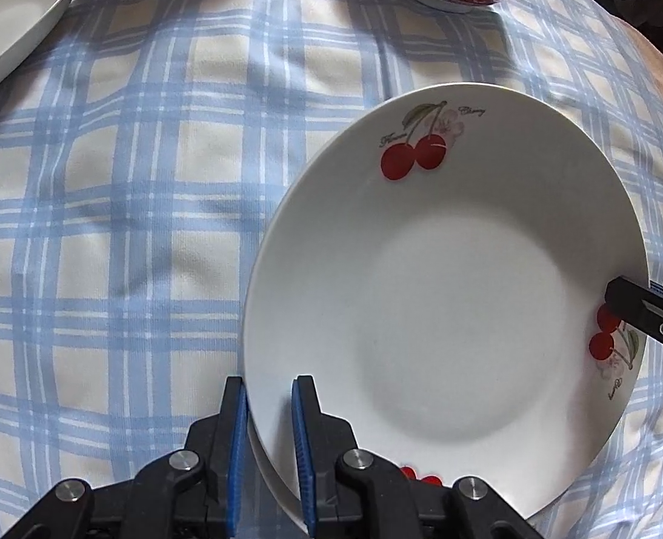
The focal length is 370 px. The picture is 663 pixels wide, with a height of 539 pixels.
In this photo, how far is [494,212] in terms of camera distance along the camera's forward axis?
0.152m

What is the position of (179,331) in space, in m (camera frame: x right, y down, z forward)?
(-0.062, 0.025, 0.142)

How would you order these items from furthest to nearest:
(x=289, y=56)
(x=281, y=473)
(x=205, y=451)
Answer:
1. (x=289, y=56)
2. (x=281, y=473)
3. (x=205, y=451)

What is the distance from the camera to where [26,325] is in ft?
0.422

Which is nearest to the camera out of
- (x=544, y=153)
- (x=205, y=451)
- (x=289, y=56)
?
(x=205, y=451)

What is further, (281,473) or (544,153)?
(544,153)

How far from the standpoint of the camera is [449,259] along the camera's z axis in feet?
0.492

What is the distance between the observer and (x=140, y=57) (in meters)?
0.149

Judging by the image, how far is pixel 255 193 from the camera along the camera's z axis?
0.507ft

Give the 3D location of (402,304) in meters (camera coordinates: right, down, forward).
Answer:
(0.028, 0.013, 0.146)

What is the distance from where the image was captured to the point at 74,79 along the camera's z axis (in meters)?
0.145

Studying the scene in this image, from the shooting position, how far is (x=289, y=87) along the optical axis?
0.541 ft

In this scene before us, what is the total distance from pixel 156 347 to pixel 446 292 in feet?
0.399

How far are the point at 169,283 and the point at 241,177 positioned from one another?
0.054 meters

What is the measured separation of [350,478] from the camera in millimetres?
71

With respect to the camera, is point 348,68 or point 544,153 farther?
point 348,68

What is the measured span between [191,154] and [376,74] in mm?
102

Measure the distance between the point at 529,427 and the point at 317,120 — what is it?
17.6cm

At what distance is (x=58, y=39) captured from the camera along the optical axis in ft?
0.480

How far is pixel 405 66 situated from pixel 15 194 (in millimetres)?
213

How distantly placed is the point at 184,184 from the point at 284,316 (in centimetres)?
7.4

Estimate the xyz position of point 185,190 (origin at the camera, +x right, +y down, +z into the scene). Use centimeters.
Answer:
(-6.0, -3.4, 14.6)

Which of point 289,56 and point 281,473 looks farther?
point 289,56
